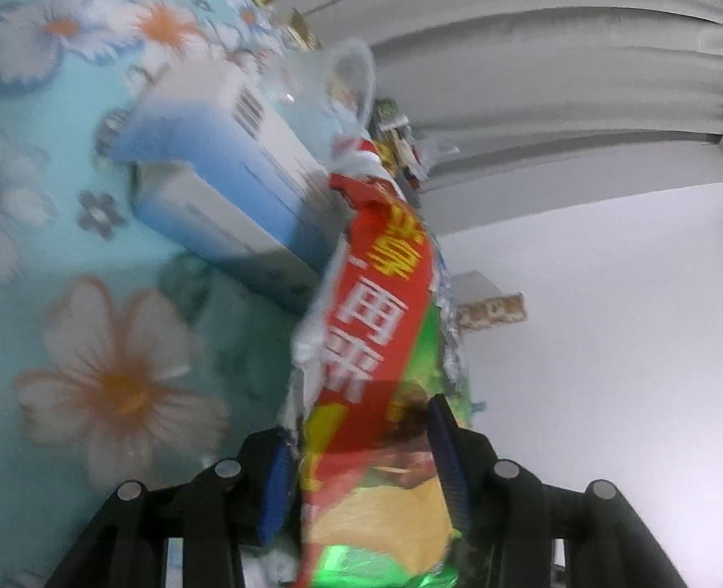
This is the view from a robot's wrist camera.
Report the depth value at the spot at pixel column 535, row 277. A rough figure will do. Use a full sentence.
The depth of the spot at pixel column 535, row 277 is 1.8 meters.
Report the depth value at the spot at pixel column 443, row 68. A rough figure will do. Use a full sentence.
The depth of the spot at pixel column 443, row 68 is 1.1 meters.
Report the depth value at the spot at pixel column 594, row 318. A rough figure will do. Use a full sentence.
The depth of the spot at pixel column 594, row 318 is 1.6 meters.
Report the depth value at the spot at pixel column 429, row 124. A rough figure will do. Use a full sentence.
The depth of the spot at pixel column 429, row 124 is 1.4 meters.
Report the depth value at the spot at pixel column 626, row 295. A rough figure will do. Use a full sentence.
The depth of the spot at pixel column 626, row 295 is 1.6 meters.
